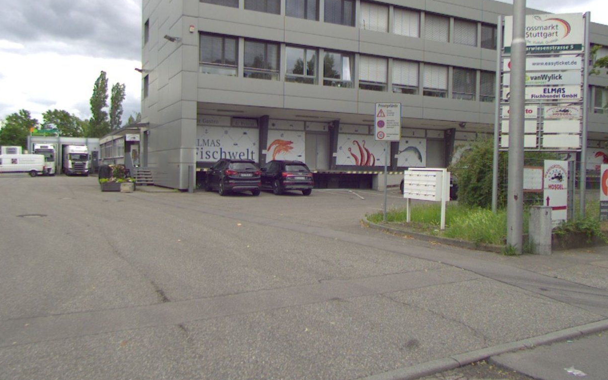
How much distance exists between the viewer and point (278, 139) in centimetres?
3023

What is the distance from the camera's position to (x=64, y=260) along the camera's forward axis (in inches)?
301

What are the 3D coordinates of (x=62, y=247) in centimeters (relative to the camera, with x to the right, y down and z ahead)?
(-443, 101, 887)

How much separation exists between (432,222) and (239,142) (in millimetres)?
19520

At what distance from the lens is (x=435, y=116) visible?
105 feet

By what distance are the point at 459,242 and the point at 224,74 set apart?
18.2 m

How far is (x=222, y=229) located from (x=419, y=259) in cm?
498

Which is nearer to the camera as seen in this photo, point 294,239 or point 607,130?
point 294,239

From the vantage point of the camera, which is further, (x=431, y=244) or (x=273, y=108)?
(x=273, y=108)

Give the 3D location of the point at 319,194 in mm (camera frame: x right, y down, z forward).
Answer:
(740, 181, 25572)

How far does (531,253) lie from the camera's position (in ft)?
31.8

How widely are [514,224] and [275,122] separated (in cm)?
2174

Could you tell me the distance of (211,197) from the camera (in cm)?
2120

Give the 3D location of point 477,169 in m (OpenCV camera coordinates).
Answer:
(4.86, -0.56, 14.36)

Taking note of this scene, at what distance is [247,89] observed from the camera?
85.5 feet

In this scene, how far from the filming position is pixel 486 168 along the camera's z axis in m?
14.8

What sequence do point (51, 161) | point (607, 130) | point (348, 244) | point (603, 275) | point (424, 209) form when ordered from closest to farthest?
point (603, 275)
point (348, 244)
point (424, 209)
point (607, 130)
point (51, 161)

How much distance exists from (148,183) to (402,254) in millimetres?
24586

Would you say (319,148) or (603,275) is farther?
(319,148)

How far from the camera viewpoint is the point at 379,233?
450 inches

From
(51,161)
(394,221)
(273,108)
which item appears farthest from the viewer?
(51,161)

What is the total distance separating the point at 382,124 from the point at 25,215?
34.0 feet

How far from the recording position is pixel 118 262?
7.73 meters
